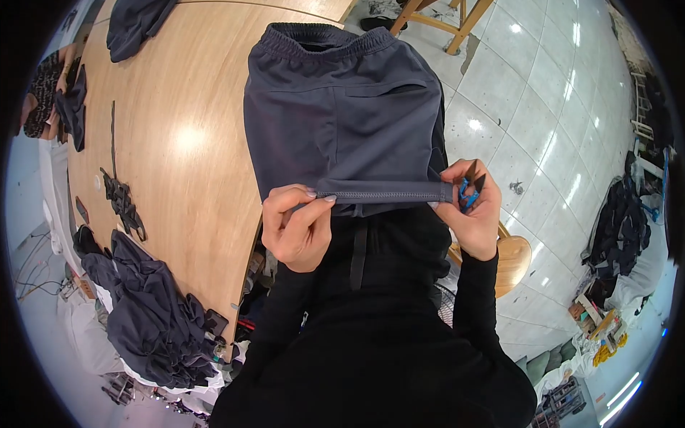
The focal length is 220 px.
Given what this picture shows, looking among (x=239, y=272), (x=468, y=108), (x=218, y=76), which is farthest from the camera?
(x=468, y=108)

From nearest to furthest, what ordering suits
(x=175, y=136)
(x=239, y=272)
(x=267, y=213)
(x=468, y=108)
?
(x=267, y=213)
(x=175, y=136)
(x=239, y=272)
(x=468, y=108)

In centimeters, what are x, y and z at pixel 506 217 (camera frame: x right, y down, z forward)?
(113.4, 2.5, 123.2)

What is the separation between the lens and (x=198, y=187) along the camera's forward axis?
385 millimetres

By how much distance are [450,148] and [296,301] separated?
111.8cm

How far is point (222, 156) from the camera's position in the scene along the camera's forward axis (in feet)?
1.170

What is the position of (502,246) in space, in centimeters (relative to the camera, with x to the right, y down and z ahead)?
(52.8, 10.9, 58.8)

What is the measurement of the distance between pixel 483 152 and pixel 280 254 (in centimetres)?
127.5

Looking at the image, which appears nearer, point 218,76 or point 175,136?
point 218,76

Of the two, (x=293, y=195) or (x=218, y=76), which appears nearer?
(x=293, y=195)

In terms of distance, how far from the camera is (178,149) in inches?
13.95

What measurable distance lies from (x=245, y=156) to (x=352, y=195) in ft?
0.734

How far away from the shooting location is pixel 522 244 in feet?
1.984

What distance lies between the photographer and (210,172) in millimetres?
371

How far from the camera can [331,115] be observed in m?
0.301

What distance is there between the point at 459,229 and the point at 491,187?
0.225ft

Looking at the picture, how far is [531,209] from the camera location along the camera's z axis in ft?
3.990

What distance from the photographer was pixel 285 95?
0.272 metres

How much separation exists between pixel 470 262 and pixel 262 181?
1.228 feet

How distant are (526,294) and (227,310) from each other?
2607mm

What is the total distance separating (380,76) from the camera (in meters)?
0.281

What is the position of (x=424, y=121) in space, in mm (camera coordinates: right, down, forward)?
(114, -128, 274)

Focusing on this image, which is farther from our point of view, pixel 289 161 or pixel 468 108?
pixel 468 108
